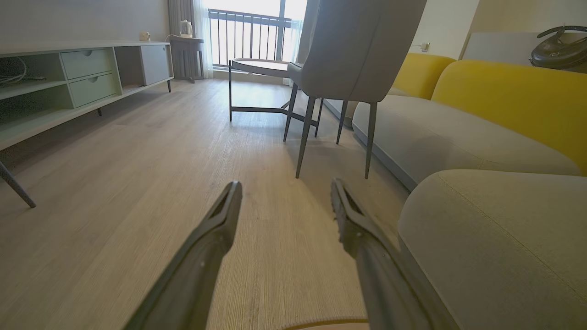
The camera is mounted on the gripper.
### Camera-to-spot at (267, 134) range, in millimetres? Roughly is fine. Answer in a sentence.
Measured from the camera, the spot at (267, 134) is 1667 millimeters away.

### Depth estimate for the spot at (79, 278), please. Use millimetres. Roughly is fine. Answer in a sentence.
In this image, the depth of the spot at (79, 278) is roughly 590 millimeters.

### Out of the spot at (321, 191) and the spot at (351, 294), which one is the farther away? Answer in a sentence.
Between the spot at (321, 191) and the spot at (351, 294), the object deeper in the scene is the spot at (321, 191).

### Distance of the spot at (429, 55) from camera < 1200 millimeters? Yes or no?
no

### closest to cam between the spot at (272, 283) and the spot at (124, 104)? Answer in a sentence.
Checking the spot at (272, 283) against the spot at (124, 104), the one with less depth is the spot at (272, 283).

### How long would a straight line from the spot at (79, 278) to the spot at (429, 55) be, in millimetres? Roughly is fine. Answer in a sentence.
The distance from the spot at (79, 278) to the spot at (429, 55) is 2520 millimeters.

